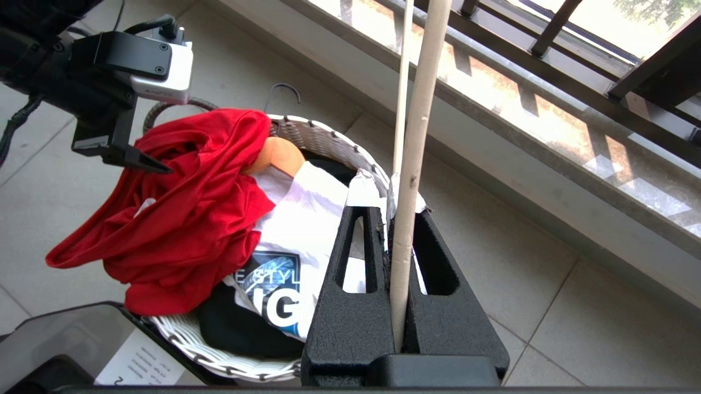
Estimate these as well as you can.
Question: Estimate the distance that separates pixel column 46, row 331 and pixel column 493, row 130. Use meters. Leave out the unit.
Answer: 0.774

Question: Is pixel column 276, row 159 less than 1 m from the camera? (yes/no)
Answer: yes

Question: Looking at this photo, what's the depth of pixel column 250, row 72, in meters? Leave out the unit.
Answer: 0.936

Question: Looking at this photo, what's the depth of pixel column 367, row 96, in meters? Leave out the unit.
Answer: 0.824

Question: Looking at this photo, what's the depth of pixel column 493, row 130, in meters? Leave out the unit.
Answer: 0.611

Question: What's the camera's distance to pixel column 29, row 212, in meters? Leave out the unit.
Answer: 0.848

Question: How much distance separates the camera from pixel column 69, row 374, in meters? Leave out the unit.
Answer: 0.509

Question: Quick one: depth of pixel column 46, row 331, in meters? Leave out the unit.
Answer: 0.529

